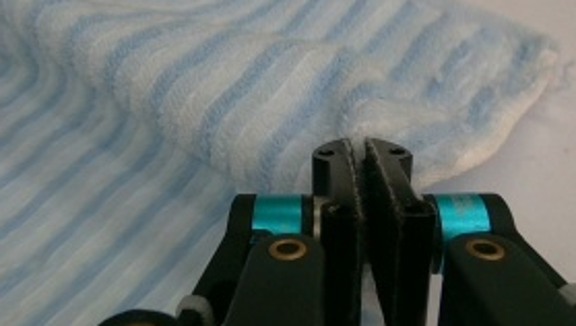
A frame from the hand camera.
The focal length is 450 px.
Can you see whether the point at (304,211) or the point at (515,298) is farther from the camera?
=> The point at (304,211)
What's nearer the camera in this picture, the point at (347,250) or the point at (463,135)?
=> The point at (347,250)
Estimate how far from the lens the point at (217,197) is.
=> 14.3cm
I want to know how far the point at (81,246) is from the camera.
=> 14.0cm
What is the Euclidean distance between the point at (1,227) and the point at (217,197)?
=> 7.4cm
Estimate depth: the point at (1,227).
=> 15.3cm
